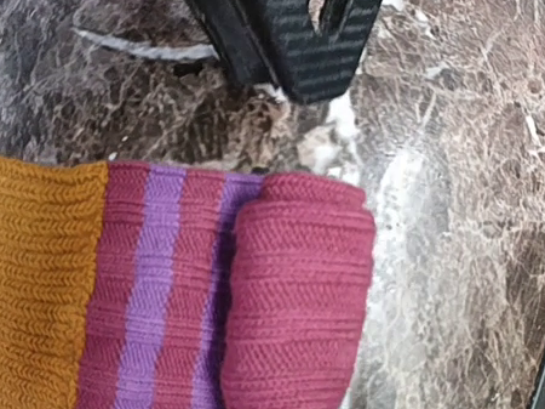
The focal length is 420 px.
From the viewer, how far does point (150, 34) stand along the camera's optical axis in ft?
0.379

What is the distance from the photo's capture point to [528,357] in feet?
0.372

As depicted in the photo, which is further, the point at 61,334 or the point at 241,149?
the point at 241,149

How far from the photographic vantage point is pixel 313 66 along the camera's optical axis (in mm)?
86

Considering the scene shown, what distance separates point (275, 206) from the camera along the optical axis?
0.081 metres

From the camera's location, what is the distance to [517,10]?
0.141 metres

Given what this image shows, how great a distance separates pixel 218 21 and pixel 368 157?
0.056 m

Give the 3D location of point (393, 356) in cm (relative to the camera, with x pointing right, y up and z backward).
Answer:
(3.4, -4.2, -10.8)

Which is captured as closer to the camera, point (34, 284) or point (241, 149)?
point (34, 284)

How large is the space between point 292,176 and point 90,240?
0.155 feet

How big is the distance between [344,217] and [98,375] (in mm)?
63

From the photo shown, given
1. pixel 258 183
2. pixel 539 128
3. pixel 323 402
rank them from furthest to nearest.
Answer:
pixel 539 128
pixel 258 183
pixel 323 402

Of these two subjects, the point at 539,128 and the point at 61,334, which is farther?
the point at 539,128

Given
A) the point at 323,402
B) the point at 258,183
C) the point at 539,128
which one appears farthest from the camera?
the point at 539,128

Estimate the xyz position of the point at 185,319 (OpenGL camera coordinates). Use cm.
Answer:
(-1.9, -2.5, -8.9)

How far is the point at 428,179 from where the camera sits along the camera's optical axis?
0.390 feet

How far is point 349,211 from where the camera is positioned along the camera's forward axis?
0.275 feet

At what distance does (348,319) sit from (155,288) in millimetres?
42

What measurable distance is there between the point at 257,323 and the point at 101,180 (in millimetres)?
48

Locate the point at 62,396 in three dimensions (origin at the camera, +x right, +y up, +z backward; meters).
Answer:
(-0.048, -0.043, -0.079)

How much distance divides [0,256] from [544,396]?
170 mm

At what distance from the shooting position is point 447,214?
0.118 m

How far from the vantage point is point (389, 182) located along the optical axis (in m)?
0.117
